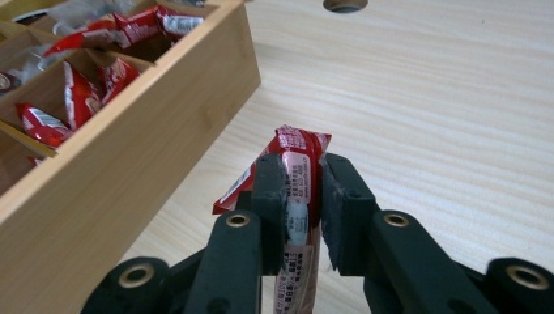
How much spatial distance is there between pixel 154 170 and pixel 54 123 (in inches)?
2.33

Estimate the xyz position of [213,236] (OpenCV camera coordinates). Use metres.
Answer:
(-0.014, 0.017, 0.062)

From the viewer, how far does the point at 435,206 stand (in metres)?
0.17

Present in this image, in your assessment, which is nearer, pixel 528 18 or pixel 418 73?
pixel 418 73

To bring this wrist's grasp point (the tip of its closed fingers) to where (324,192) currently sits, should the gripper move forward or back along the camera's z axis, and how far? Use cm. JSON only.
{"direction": "back", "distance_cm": 2.5}

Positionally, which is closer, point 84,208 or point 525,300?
point 525,300

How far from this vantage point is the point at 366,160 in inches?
7.73

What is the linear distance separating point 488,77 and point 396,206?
0.14 m

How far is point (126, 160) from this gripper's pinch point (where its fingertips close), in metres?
0.10

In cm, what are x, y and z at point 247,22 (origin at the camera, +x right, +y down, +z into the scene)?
(-2.1, -9.9, 20.9)

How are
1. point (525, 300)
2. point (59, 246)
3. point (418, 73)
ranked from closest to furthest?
point (525, 300), point (59, 246), point (418, 73)

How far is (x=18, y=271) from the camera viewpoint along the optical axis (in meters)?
0.13

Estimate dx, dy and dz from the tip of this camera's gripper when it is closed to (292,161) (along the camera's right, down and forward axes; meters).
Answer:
(-0.004, -0.005, -0.025)

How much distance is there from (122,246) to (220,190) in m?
0.07

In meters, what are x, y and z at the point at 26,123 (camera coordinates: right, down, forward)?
(-0.142, -0.019, 0.161)

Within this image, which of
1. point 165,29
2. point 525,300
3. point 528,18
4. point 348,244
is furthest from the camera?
point 528,18

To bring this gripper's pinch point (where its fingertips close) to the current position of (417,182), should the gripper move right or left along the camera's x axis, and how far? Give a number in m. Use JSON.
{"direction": "right", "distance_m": 0.081}

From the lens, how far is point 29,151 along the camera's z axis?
181 millimetres

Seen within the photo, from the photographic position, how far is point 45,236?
0.13 meters

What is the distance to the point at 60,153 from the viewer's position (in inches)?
5.16

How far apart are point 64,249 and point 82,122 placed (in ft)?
0.21

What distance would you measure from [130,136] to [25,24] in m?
0.17

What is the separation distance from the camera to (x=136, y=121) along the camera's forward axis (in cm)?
15.4

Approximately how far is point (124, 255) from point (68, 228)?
47 millimetres

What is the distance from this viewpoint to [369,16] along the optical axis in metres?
0.30

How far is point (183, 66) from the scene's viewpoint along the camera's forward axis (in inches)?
6.70

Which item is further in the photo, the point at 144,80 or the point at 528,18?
the point at 528,18
